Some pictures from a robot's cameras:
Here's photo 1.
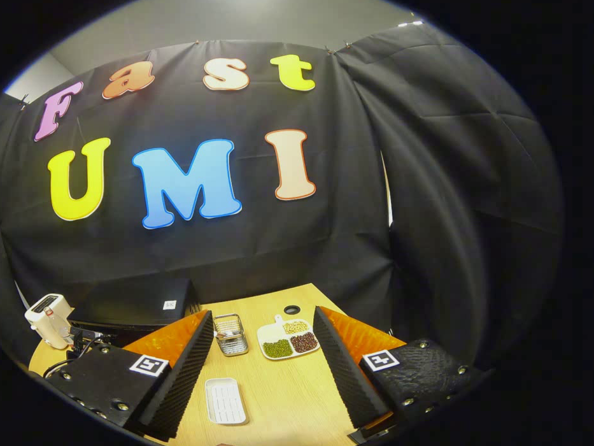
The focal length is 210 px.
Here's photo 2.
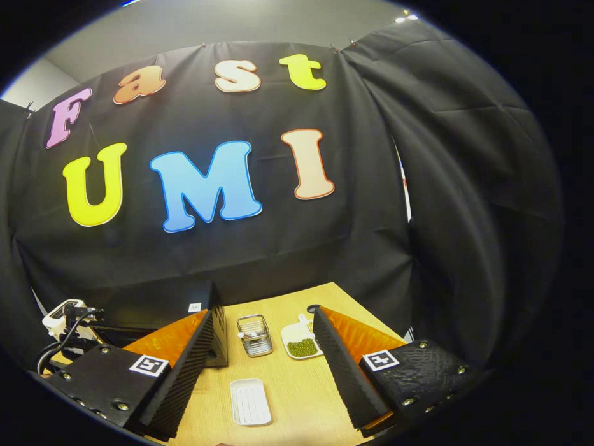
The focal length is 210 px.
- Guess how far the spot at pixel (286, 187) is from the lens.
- 691mm
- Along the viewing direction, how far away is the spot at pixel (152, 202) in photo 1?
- 523mm
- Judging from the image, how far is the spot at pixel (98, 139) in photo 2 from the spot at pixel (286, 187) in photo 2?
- 749mm
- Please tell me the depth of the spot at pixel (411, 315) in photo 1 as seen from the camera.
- 699mm
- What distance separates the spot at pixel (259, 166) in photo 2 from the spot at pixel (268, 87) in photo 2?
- 383mm
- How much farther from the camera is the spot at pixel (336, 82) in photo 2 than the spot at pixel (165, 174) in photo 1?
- 173mm
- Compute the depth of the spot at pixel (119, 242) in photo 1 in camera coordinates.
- 477mm
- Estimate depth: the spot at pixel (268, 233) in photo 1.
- 703mm
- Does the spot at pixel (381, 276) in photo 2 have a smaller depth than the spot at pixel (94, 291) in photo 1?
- no
